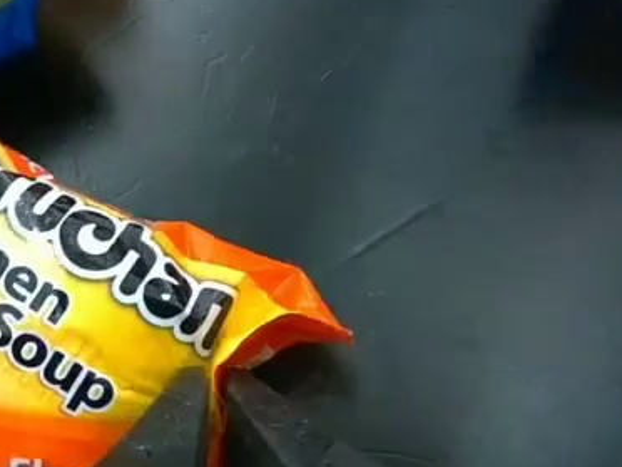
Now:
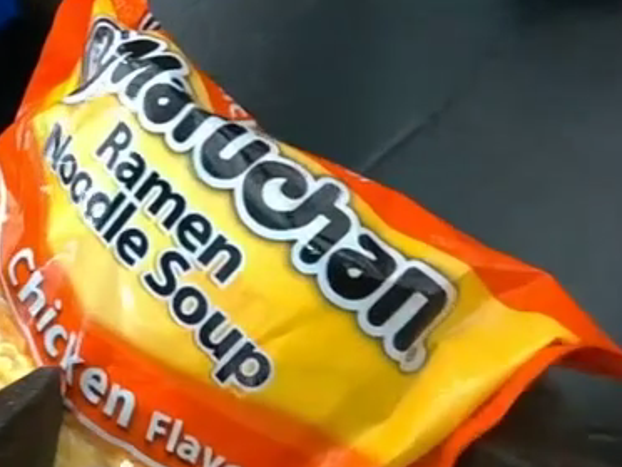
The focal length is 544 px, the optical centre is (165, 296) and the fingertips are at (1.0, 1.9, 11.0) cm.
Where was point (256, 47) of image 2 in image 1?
[267, 117]
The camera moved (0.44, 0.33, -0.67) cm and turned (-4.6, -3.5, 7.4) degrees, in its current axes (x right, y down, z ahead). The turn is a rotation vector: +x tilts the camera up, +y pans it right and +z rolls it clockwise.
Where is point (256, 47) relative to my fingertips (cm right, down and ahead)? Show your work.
In image 1: (267, 117)
Lens distortion: small
Without the rotation = (267, 117) rotated by (4.6, 3.5, -7.4) degrees = (278, 50)
Shift in x = 278 - 256 = 22 px
Pixels from centre = 278 - 165 = 113 px
Depth = (focal length · move right - pixels from centre · move ahead) / shift = (544 · 0.44 - 113 · (-0.67)) / 22 = (239.36 - (-75.71)) / 22 = 315.07 / 22 = 14.3 cm
Right of the camera = (x - centre x) · depth / focal length = (256 - 165) · 14.3 / 544 = 2.4 cm
Down from the camera = (y - centre y) · depth / focal length = (47 - 296) · 14.3 / 544 = -6.5 cm
Offset = (right, down, depth) - fingertips = (2.4, -6.5, 14.3) - (1.0, 1.9, 11.0) = (1.4, -8.4, 3.3) cm
If I closed now, would that point be between the fingertips? no
